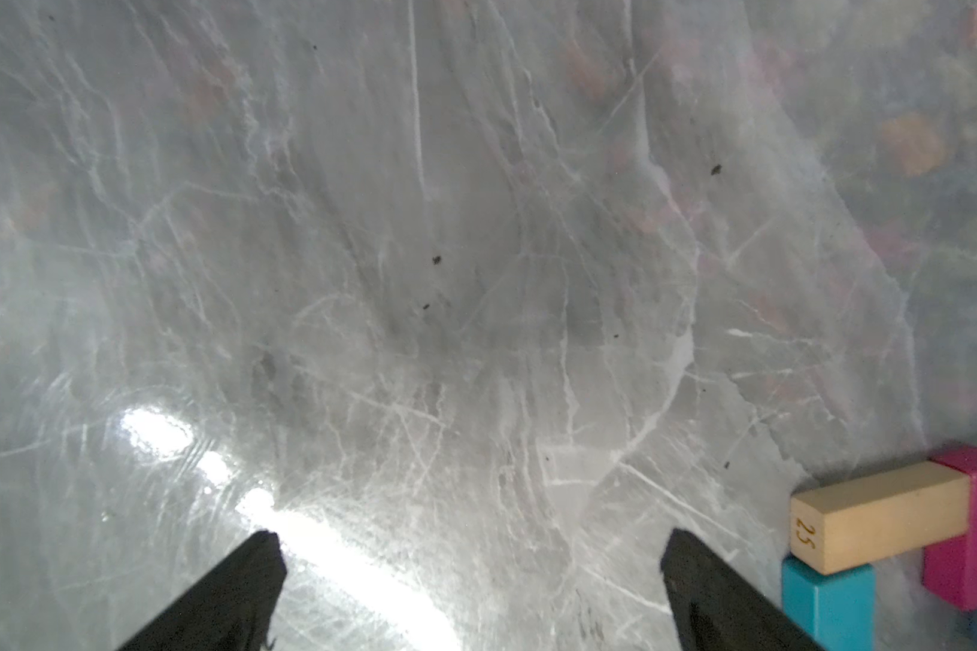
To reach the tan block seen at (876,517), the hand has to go right.
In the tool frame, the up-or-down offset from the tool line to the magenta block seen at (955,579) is 85 millimeters down.
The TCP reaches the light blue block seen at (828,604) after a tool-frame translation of 136 millimeters right, 76 millimeters down and 32 millimeters forward.
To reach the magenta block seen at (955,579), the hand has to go right.
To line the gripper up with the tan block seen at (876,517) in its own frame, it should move 155 millimeters right and 48 millimeters down.
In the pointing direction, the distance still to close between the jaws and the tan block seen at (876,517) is 46 millimeters.
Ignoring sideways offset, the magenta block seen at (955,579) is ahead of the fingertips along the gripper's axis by 47 millimeters.
